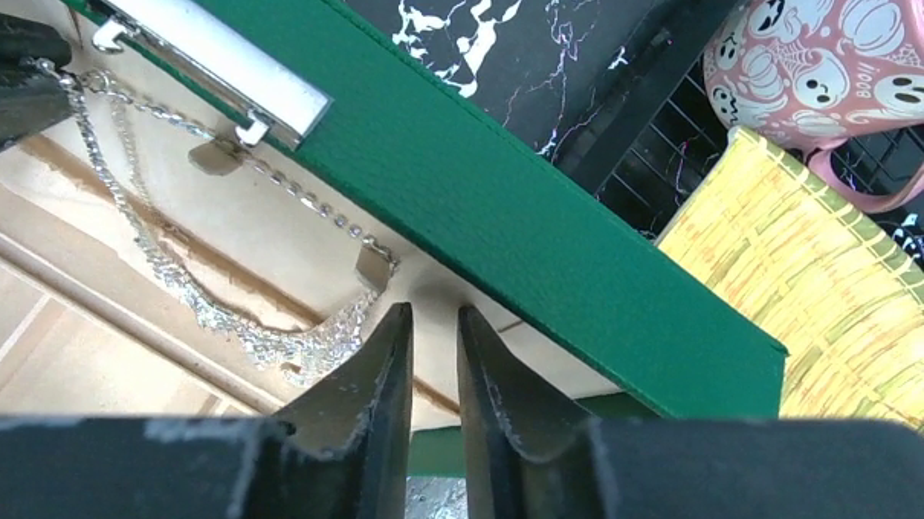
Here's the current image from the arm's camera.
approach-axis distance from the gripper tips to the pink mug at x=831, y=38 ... 5.6 in
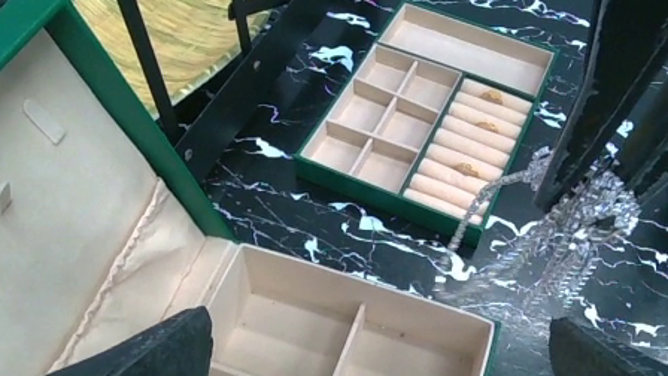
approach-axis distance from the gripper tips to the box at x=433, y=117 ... 12.7 in
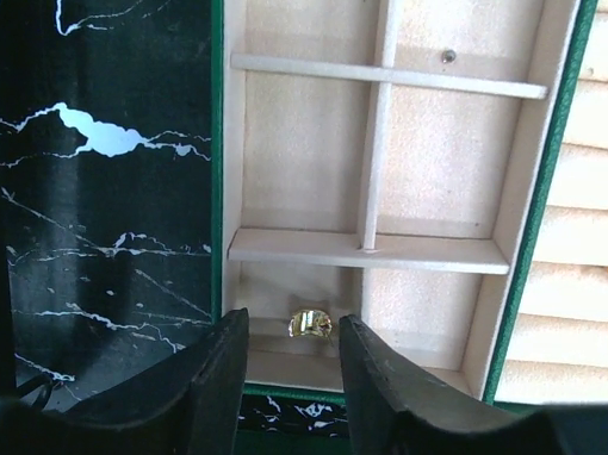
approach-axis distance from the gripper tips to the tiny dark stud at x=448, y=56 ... 1.7 in
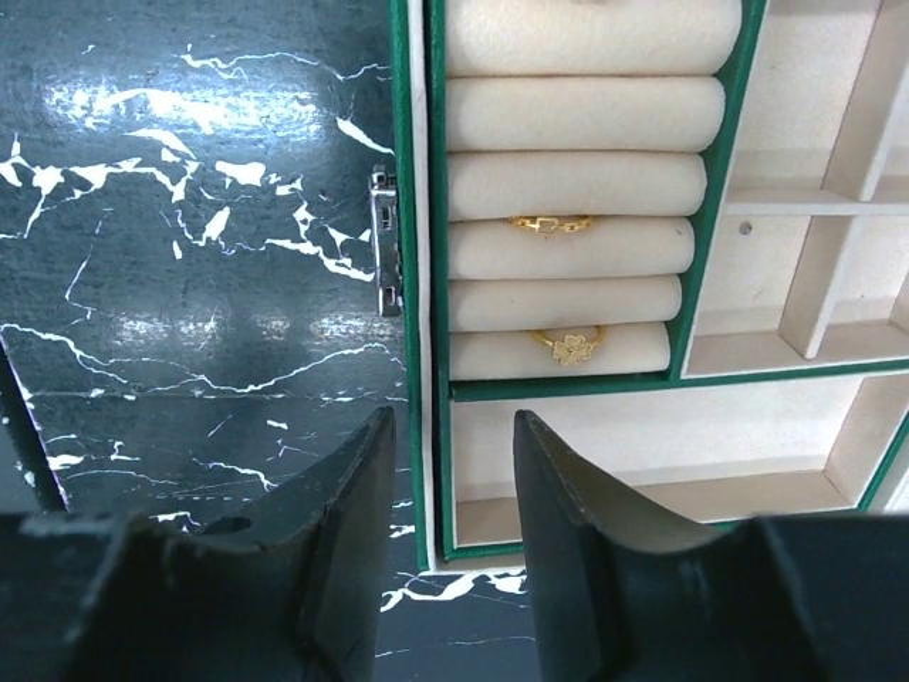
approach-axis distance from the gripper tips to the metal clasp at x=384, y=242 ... 0.8 in
